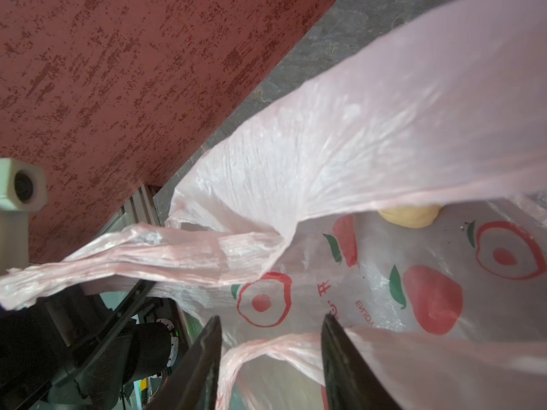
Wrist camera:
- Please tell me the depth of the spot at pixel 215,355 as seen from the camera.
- approx. 85 mm
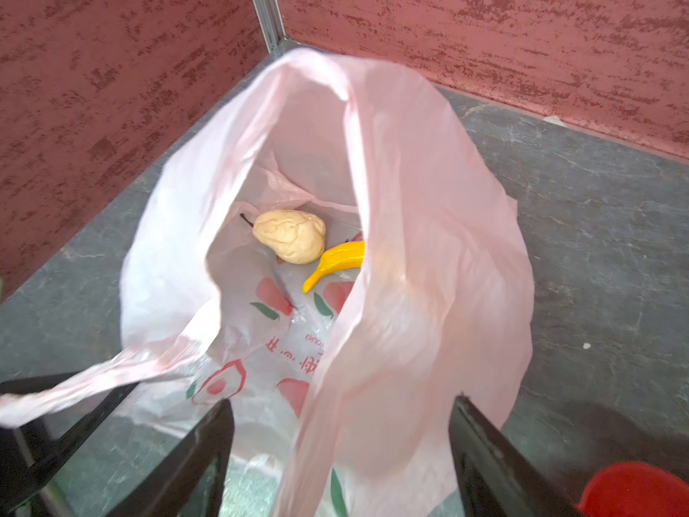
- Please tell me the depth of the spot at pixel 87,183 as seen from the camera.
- approx. 477 mm
